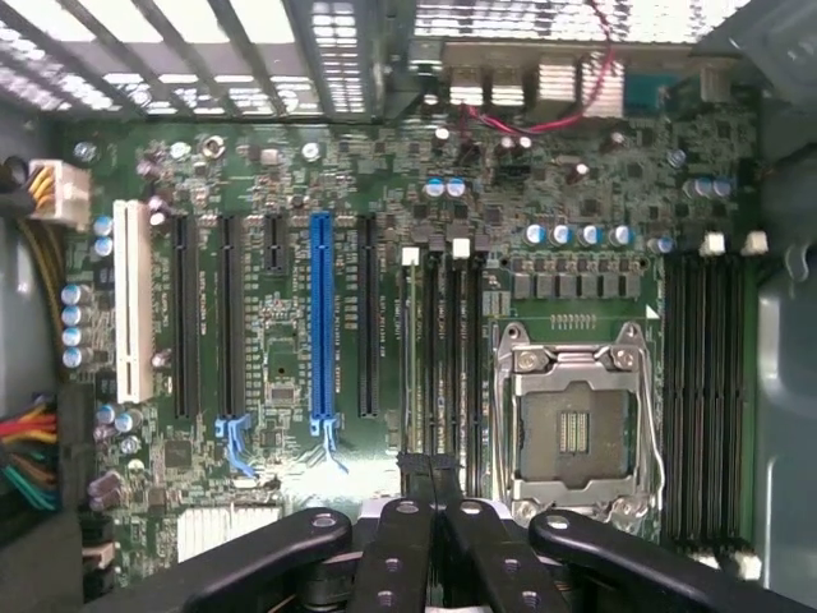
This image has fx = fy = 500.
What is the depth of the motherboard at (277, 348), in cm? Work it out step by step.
True size ≈ 27.3 cm
Edge pixels: (65, 354), (663, 338)
Size in pixels = sqrt((663 - 65)^2 + (354 - 338)^2) = 598 px
Depth = focal length * true size / size in pixels = 500 * 27.3 / 598 = 22.8 cm
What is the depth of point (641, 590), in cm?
8.4
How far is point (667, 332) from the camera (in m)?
0.237
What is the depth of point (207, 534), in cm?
22.3
